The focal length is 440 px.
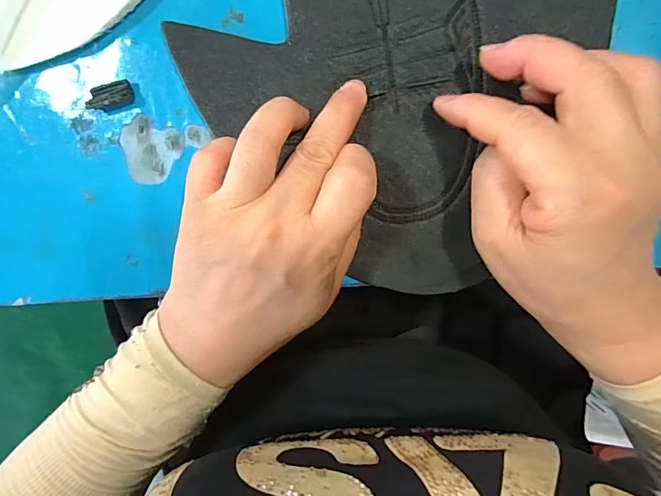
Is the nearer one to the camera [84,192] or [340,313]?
[84,192]

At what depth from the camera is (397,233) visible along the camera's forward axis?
0.23 m

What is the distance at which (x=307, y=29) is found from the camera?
20.8 centimetres

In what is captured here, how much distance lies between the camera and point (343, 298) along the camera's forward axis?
37.1 centimetres

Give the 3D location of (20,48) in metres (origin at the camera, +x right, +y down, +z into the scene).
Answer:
(-0.162, -0.104, 0.202)

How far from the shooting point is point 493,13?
0.21 m

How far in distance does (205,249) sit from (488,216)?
0.13 m

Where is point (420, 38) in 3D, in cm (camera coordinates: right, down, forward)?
(4.2, -10.3, 21.2)

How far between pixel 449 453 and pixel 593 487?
48mm

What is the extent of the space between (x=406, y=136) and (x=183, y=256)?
0.413ft

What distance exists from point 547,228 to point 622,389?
9.5 cm

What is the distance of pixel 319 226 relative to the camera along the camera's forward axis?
0.19 meters

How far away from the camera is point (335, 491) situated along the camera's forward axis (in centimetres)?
17.4

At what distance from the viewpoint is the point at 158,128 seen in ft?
0.72

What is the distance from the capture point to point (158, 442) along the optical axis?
0.707 feet

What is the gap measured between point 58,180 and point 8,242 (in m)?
0.05

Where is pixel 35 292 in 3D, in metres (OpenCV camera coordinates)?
(-0.175, 0.026, 0.239)

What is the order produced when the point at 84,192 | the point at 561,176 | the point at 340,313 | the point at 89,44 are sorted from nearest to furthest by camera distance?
the point at 561,176
the point at 89,44
the point at 84,192
the point at 340,313

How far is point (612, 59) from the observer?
181 mm

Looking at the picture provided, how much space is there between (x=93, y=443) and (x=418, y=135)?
8.89 inches

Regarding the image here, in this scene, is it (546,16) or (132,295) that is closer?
(546,16)

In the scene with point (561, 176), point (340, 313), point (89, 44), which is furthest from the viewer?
point (340, 313)

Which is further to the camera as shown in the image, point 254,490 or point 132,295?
point 132,295
